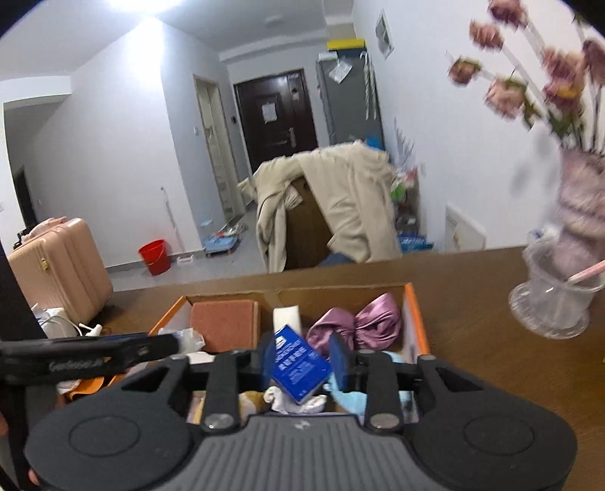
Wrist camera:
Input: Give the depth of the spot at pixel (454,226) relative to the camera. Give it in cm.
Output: ~118.5cm.
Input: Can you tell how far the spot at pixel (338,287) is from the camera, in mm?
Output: ~352mm.
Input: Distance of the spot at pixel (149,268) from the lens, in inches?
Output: ~103.6in.
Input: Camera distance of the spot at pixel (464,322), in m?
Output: ~0.342m.
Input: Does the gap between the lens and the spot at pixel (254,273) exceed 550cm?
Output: No.
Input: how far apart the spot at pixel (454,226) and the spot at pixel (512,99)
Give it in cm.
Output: ~97.2cm.
